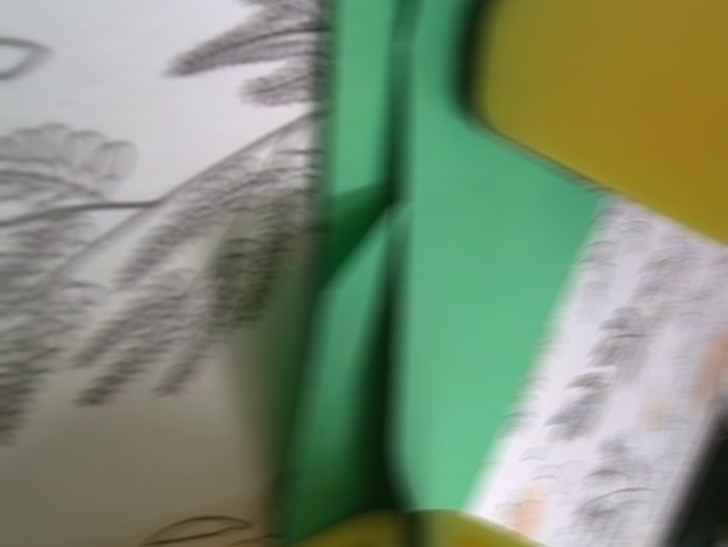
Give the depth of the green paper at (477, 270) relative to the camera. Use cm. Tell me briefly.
About 9.6 centimetres.
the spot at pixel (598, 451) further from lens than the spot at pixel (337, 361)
Yes
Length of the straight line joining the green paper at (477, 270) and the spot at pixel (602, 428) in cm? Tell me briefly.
approx 10.5 centimetres
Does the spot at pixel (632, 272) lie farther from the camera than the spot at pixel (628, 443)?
No
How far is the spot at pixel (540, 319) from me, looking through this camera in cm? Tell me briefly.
It's roughly 12.1 centimetres from the lens.
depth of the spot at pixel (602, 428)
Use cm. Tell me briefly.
Approximately 18.2 centimetres.
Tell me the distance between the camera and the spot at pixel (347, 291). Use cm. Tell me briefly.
It's 7.6 centimetres away.
